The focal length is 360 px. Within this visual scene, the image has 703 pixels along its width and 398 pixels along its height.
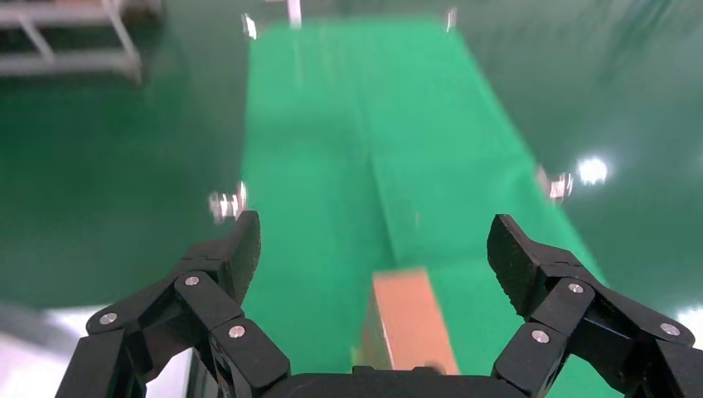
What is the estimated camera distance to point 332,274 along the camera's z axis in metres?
0.523

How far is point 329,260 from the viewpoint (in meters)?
0.537

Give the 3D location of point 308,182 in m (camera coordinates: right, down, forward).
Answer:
(-0.077, -0.035, 0.623)

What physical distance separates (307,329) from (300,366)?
4.6 cm

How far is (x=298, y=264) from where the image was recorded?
1.760 ft

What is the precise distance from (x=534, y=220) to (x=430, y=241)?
16.2 centimetres

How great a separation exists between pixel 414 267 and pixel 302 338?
0.181 m

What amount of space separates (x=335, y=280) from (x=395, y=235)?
11.4cm

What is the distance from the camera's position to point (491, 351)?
0.444 m

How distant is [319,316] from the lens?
1.596ft

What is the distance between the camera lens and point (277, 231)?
572 mm

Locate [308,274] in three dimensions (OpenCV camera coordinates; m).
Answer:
(-0.065, 0.104, 0.526)

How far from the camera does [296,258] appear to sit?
0.543m

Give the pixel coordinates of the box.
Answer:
(406, 323)

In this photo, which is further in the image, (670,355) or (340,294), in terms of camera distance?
(340,294)

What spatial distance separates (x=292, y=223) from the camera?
22.77 inches
